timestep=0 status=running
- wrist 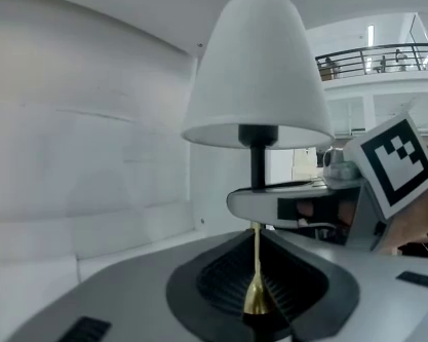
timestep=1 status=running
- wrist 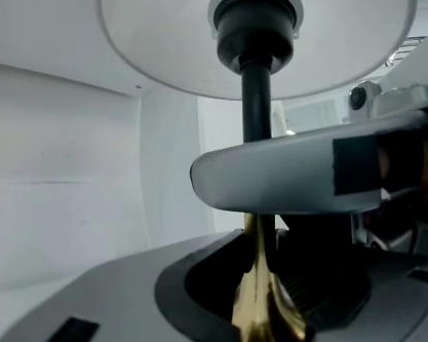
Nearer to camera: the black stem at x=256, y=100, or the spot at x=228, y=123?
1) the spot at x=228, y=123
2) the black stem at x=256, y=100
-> 2
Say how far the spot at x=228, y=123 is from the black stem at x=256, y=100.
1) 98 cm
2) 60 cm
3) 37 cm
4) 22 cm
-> 4
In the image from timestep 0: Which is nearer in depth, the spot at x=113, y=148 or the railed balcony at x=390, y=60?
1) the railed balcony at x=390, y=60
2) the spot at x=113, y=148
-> 2
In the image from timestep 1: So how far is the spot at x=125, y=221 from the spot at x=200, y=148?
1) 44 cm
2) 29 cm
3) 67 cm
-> 2
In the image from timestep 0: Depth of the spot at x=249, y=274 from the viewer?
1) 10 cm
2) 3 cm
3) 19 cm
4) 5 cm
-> 1
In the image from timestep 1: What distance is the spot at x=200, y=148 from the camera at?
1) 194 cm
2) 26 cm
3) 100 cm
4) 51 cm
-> 2
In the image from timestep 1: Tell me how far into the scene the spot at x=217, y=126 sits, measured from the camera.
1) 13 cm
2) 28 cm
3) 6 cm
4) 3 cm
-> 2
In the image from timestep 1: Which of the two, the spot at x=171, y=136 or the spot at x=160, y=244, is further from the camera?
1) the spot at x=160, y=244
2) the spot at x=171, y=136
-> 1
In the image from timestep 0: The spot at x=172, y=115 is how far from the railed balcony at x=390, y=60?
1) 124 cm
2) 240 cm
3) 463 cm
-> 3
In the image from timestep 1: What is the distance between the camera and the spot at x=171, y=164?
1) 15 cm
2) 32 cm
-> 2
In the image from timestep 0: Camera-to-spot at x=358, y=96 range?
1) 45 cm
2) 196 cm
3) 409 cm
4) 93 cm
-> 2
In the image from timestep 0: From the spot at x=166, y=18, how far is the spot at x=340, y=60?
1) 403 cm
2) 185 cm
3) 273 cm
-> 1
